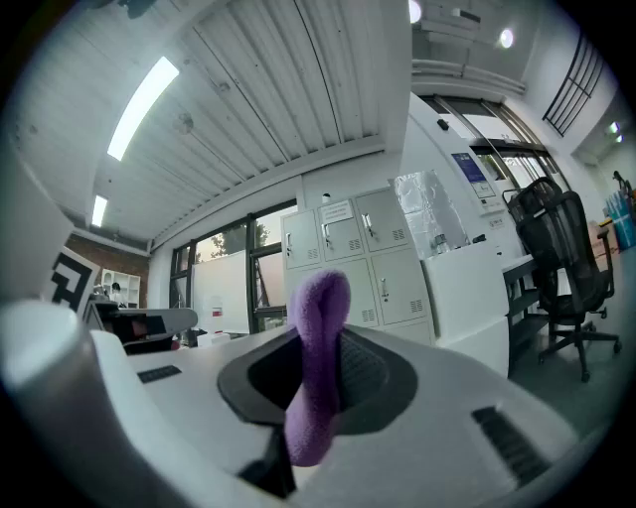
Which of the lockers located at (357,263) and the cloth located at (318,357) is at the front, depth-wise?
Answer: cloth
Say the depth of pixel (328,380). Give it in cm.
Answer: 8.2
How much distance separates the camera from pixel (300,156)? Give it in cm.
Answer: 178.9
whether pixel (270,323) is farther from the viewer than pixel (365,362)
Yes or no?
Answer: yes
